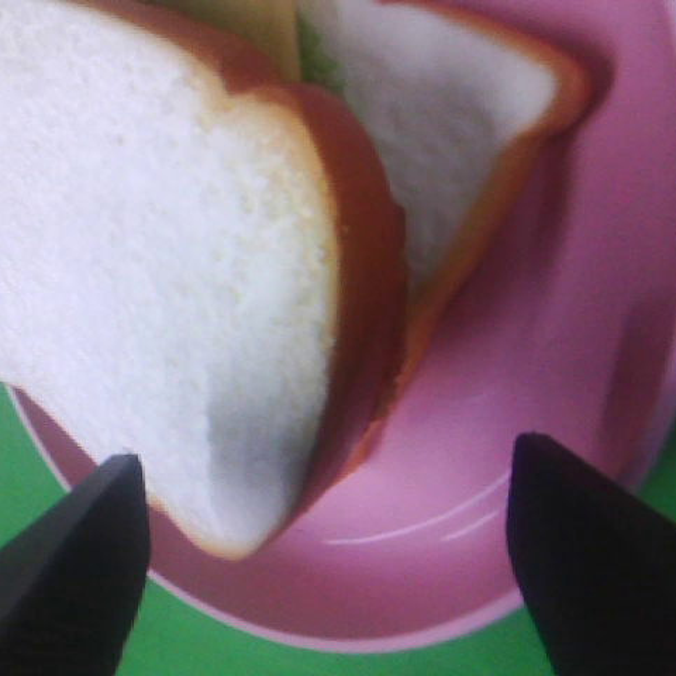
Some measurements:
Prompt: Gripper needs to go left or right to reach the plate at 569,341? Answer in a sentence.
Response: To line up with the plate at 569,341, the gripper must shift right.

